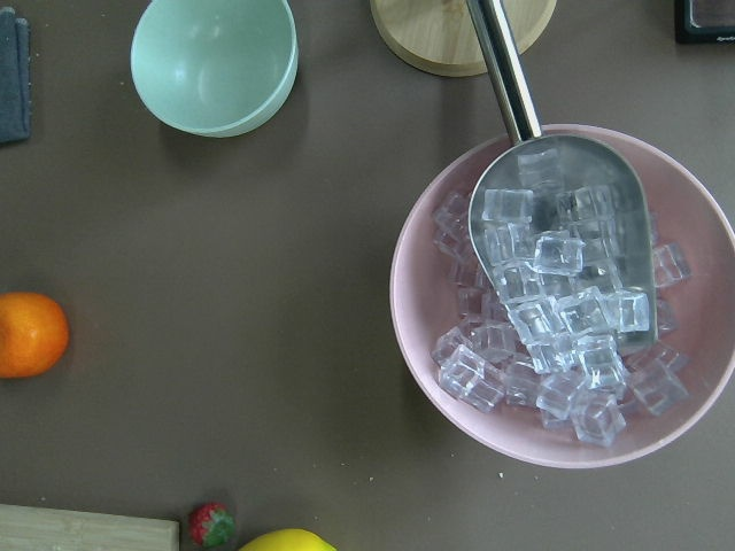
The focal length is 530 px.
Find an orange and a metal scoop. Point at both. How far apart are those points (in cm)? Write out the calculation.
Orange: pixel (35, 327), depth: about 42.3 cm
Metal scoop: pixel (588, 161), depth: about 31.0 cm
Gap across the image: about 41.0 cm
Depth gap = 42.3 - 31.0 = 11.3 cm
Total distance = sqrt(gap across the image^2 + depth gap^2) = sqrt(41.0^2 + 11.3^2) = 42.5 cm
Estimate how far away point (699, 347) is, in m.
0.318
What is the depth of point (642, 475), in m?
0.379
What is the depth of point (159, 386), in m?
0.447
